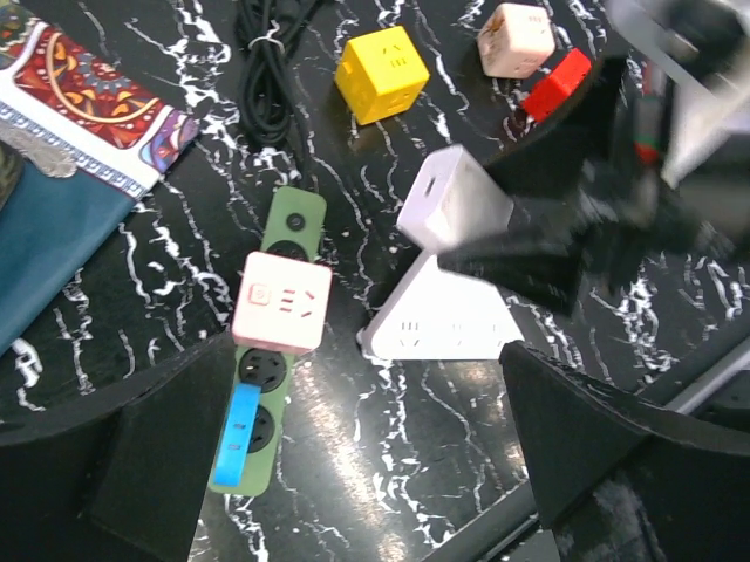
So, the yellow block at [381, 73] or the white triangular power strip at [441, 315], which would you say is closer to the gripper's fingertips?

white triangular power strip

Is the white triangular power strip at [441, 315] on the right-hand or left-hand side of the green power strip at [293, 234] in this picture?

right

To get to the yellow block at [381, 73], what vertical direction in the photo does the green power strip at [293, 234] need to move in?

up

